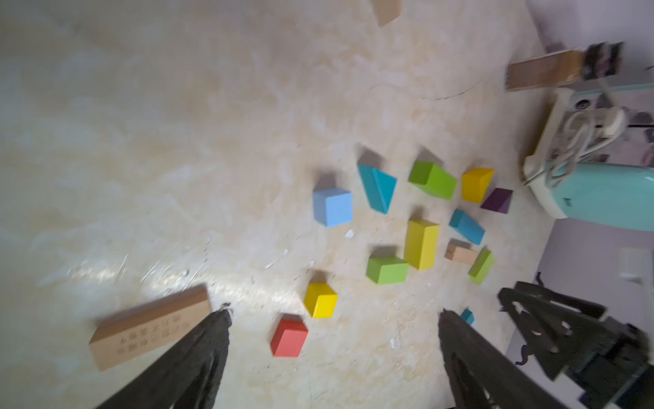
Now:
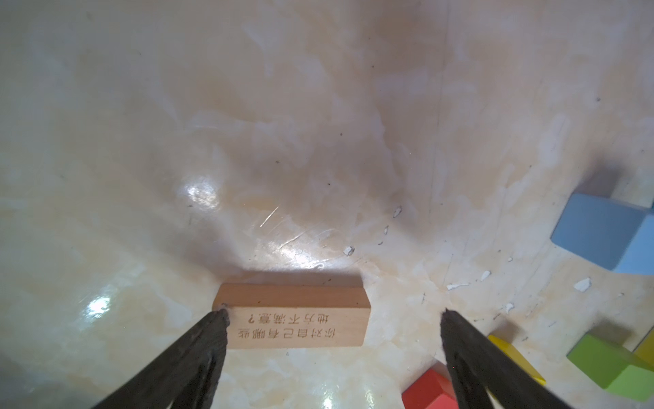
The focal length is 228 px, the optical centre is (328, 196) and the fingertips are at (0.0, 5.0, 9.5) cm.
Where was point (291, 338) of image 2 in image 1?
[158, 340]
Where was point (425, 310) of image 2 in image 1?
[257, 286]
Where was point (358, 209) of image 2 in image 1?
[180, 247]
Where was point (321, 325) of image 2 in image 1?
[176, 323]
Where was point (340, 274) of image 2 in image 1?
[187, 288]
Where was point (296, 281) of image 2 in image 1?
[155, 305]
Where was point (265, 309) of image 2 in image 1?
[131, 330]
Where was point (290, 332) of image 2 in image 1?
[155, 336]
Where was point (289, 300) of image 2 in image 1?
[148, 317]
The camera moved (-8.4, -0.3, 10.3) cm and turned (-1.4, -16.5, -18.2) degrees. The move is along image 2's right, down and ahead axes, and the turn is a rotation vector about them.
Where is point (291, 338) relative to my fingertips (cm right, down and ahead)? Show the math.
In image 1: (158, 340)
Lens distortion: small
With the camera's turn undone = (158, 340) rotated by (1.4, 16.5, 18.2) degrees = (217, 269)
Disparity in x = 217 - 291 = -74 px
Pixels from centre = 217 - 328 = -111 px
Depth = (focal length * move right - pixels from centre * move ahead) / disparity = (228 * (-8.4) - (-111) * 10.3) / (-74) = (-1915.2 - (-1143.3)) / (-74) = -771.9 / (-74) = 10.4 cm
Right of the camera ≈ -1.7 cm
Down from the camera ≈ 6.0 cm
Offset = (right, down, depth) - fingertips = (-1.7, 6.0, 10.4) - (0.0, 5.0, 9.5) = (-1.7, 1.0, 0.9) cm
Would the fingertips close on that exact spot? maybe
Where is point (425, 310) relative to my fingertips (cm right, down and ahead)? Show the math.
In image 1: (257, 286)
Lens distortion: small
With the camera's turn undone = (257, 286) rotated by (1.4, 16.5, 18.2) degrees = (302, 260)
Disparity in x = 302 - 425 = -123 px
Pixels from centre = 302 - 328 = -26 px
Depth = (focal length * move right - pixels from centre * move ahead) / disparity = (228 * (-8.4) - (-26) * 10.3) / (-123) = (-1915.2 - (-267.8)) / (-123) = -1647.4 / (-123) = 13.4 cm
Right of the camera ≈ 5.7 cm
Down from the camera ≈ 6.3 cm
Offset = (right, down, depth) - fingertips = (5.7, 6.3, 13.4) - (0.0, 5.0, 9.5) = (5.7, 1.3, 3.9) cm
Would the fingertips close on that exact spot? no
